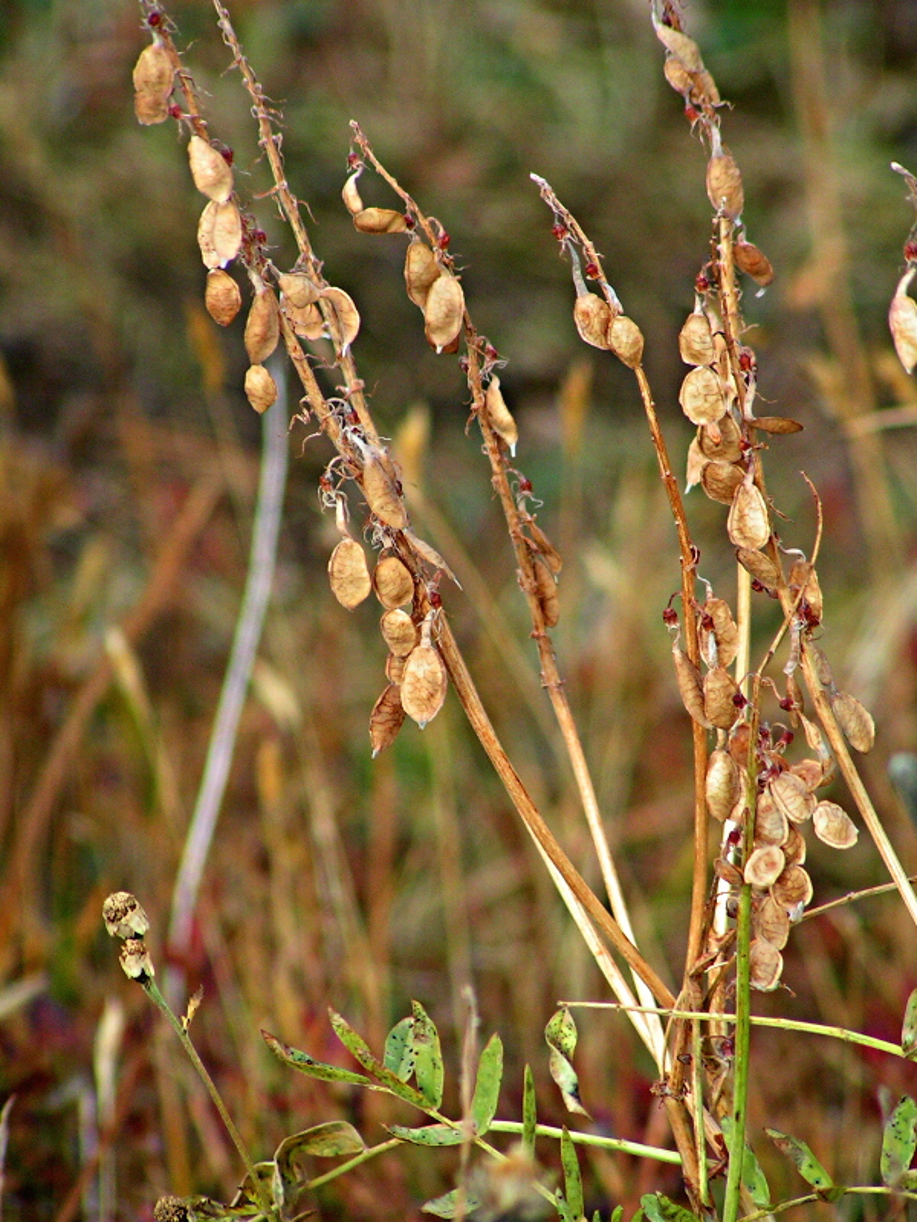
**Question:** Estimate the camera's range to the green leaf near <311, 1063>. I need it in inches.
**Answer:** about 11.3 inches

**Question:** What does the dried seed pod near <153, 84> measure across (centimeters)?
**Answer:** about 0.6 centimeters

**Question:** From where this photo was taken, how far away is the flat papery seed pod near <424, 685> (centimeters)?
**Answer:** about 28.0 centimeters

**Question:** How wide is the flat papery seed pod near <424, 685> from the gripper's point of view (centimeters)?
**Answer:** about 0.7 centimeters

